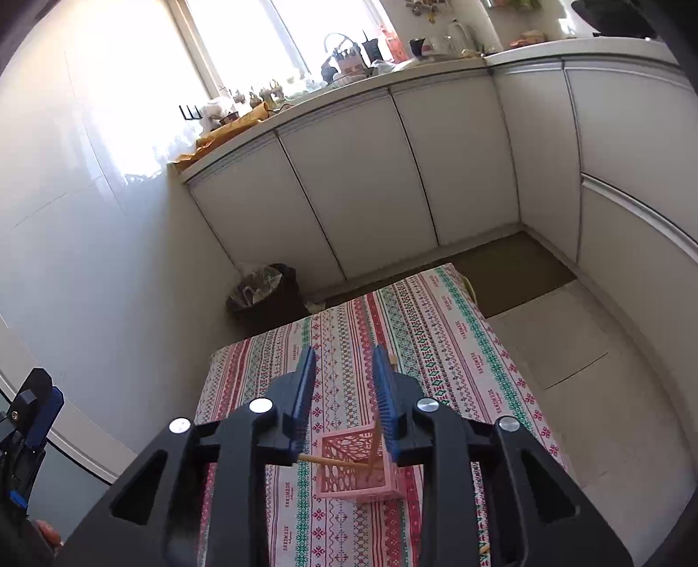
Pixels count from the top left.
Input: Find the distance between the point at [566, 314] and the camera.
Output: 0.649 m
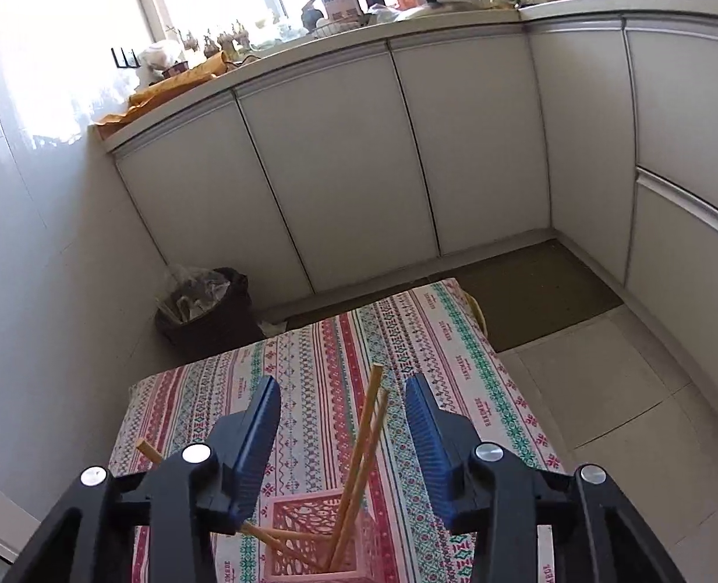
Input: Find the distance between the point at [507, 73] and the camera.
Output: 0.780 m
